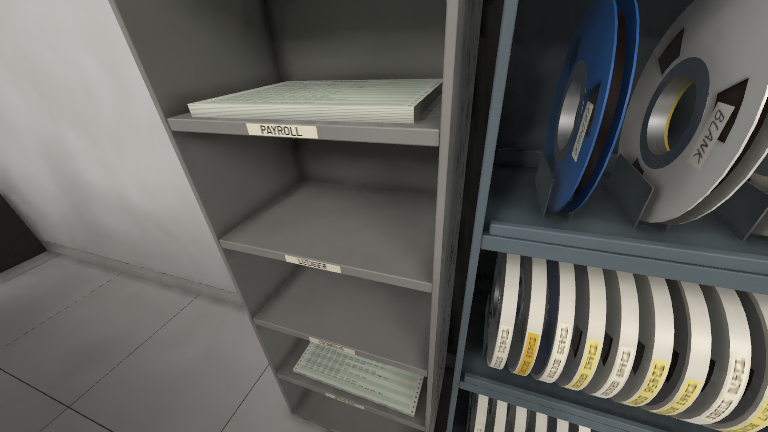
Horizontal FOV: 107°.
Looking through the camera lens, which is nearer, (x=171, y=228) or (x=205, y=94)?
(x=205, y=94)

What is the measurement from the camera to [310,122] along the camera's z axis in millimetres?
400

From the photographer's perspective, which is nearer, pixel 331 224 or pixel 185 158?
pixel 185 158

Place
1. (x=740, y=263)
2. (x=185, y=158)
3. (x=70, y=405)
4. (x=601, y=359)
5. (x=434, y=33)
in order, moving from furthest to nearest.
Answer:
(x=70, y=405) > (x=434, y=33) > (x=185, y=158) > (x=601, y=359) > (x=740, y=263)

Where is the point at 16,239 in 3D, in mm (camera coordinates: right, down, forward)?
(-2292, 147, 1796)

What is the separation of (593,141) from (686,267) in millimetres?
192

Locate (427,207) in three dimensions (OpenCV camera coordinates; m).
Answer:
(0.103, -0.020, 0.681)

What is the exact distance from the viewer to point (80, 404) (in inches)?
41.96

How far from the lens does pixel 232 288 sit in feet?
4.526

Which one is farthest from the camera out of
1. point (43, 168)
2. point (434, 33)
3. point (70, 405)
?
point (43, 168)

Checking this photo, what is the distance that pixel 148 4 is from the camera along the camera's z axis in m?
0.435

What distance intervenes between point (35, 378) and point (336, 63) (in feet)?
5.632

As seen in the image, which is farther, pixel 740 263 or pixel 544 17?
pixel 544 17

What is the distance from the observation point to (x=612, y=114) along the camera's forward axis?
11.16 inches

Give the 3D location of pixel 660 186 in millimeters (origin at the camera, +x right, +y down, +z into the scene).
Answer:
(341, -36, 355)

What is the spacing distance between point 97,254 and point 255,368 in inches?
54.02

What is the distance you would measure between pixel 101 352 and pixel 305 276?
1.138 metres

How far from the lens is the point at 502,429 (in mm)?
635

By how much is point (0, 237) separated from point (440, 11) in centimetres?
274.3

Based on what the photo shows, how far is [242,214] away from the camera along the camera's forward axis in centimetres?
66.3

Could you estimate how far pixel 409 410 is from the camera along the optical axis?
754 millimetres

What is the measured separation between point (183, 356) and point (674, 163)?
5.283ft

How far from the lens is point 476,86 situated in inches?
23.71
